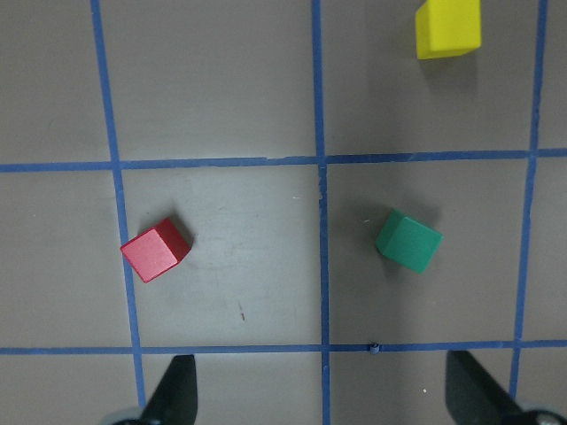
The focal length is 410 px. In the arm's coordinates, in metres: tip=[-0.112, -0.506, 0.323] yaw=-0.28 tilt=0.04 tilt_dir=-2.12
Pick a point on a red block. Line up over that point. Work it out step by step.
Red block: at (160, 248)
Going straight down, the gripper lands at: (301, 219)
Error right in the image ≈ -0.153 m
Error up in the image ≈ -0.020 m
Image right, in the arm's axes = (cos(yaw), sin(yaw)) = (cos(-0.28), sin(-0.28)) = (0.961, -0.276)
Image up, in the arm's axes = (-sin(yaw), cos(yaw)) = (0.276, 0.961)
Move = error right * image right + error up * image up = -0.153 * (0.961, -0.276) + (-0.020) * (0.276, 0.961) = (-0.153, 0.023) m
Goal = tip + move = (-0.112, -0.506) + (-0.153, 0.023) = (-0.265, -0.483) m
Distance to move = sqrt((-0.153)^2 + 0.023^2) = 0.155 m
Lined up already (within 0.02 m)? 0.155 >= 0.02, so no
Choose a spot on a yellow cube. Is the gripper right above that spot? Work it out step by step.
Yellow cube: at (447, 24)
Going straight down, the gripper lands at: (301, 219)
Error right in the image ≈ 0.143 m
Error up in the image ≈ 0.199 m
Image right, in the arm's axes = (cos(yaw), sin(yaw)) = (cos(-0.28), sin(-0.28)) = (0.961, -0.276)
Image up, in the arm's axes = (-sin(yaw), cos(yaw)) = (0.276, 0.961)
Move = error right * image right + error up * image up = 0.143 * (0.961, -0.276) + 0.199 * (0.276, 0.961) = (0.192, 0.152) m
Goal = tip + move = (-0.112, -0.506) + (0.192, 0.152) = (0.080, -0.354) m
Distance to move = sqrt(0.192^2 + 0.152^2) = 0.245 m
Lined up (within 0.02 m)? 0.245 >= 0.02, so no
